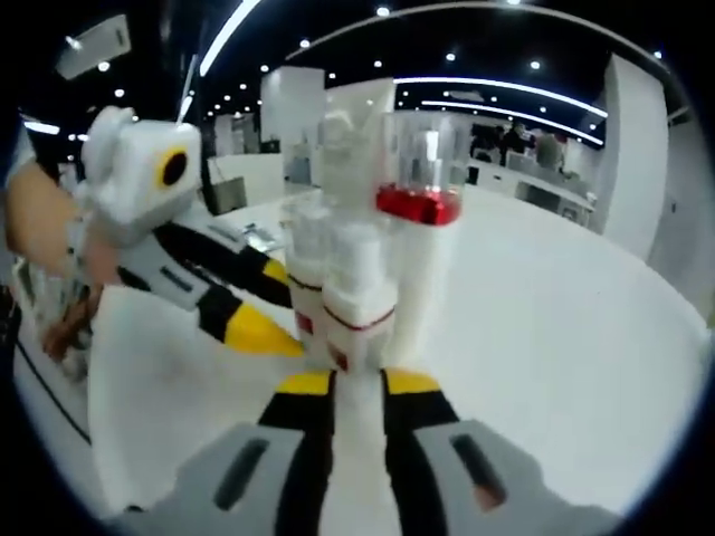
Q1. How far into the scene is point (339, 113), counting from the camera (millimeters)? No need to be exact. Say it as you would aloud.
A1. One hundred fourteen millimetres

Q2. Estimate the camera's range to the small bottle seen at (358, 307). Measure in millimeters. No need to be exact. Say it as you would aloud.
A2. Ninety-four millimetres

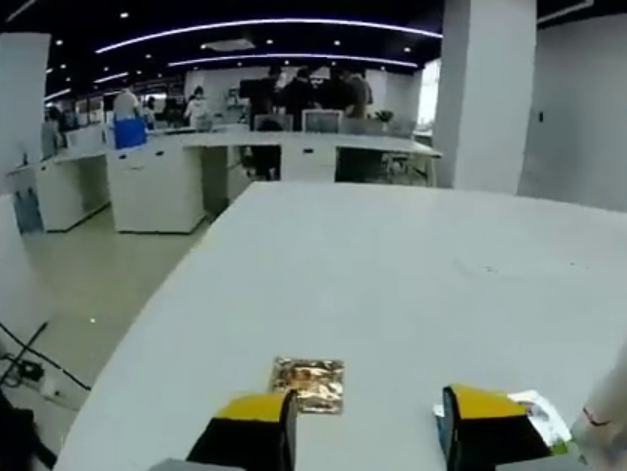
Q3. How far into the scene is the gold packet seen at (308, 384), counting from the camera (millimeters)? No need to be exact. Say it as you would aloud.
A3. Two hundred fifty-five millimetres

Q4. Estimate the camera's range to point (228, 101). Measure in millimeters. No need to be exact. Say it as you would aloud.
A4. Three thousand nine hundred eight millimetres

